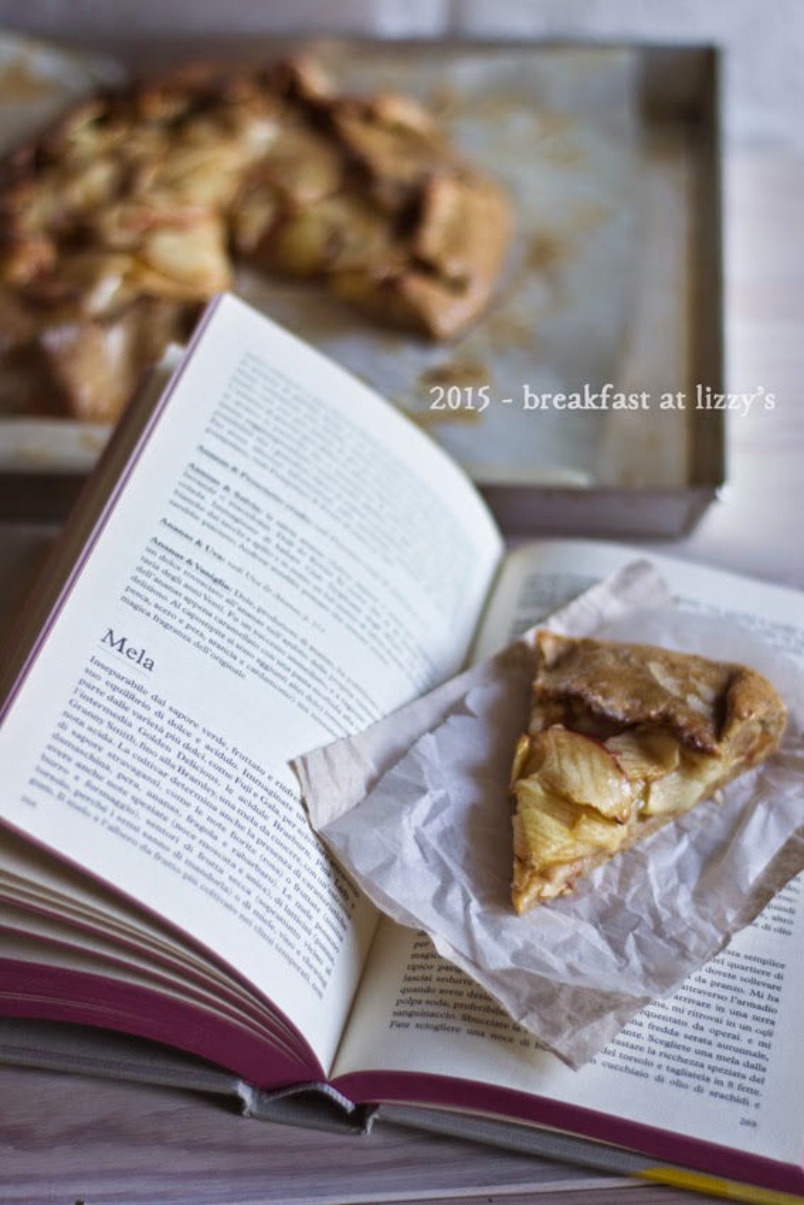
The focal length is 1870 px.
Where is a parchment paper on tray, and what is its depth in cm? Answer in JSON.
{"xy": [549, 258], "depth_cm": 81.6}
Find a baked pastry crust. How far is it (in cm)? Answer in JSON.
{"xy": [626, 750], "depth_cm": 59.9}
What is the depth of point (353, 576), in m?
0.635
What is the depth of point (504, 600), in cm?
68.0
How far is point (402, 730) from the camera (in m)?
0.616
